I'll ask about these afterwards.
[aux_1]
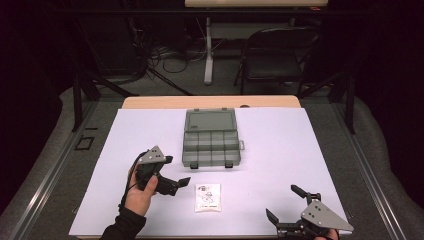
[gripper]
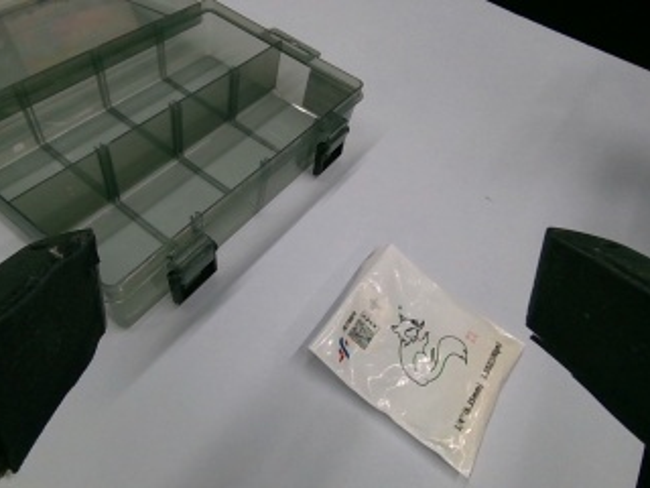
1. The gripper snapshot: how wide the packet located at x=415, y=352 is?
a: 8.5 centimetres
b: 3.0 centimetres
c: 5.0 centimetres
a
